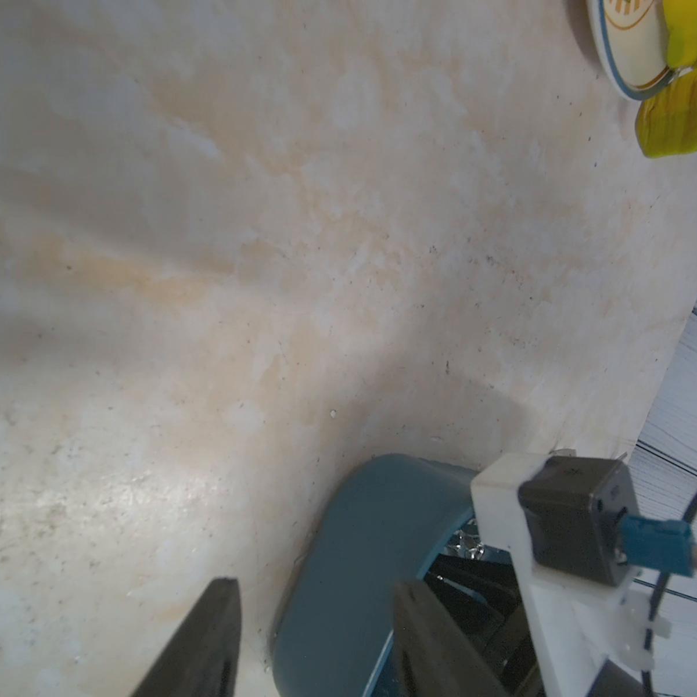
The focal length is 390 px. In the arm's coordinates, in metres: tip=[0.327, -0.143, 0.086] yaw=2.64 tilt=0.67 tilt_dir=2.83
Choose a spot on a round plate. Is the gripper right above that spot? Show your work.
Round plate: pixel (627, 22)
Spot straight below the gripper: (186, 449)
Gap right in the picture ≈ 0.278 m
Gap up in the picture ≈ 0.175 m
Picture right, in the arm's axes = (cos(yaw), sin(yaw)) = (cos(2.64), sin(2.64)) = (-0.877, 0.481)
Picture up, in the arm's axes = (-sin(yaw), cos(yaw)) = (-0.481, -0.877)
Move = gap right × picture right + gap up × picture up = 0.278 × (-0.877, 0.481) + 0.175 × (-0.481, -0.877) = (-0.328, -0.020) m
Goal = tip + move = (0.327, -0.143) + (-0.328, -0.020) = (-0.001, -0.163) m
Length of the move = √((-0.328)² + (-0.020)²) = 0.329 m
Lined up (within 0.02 m)? 0.329 ≥ 0.02, so no
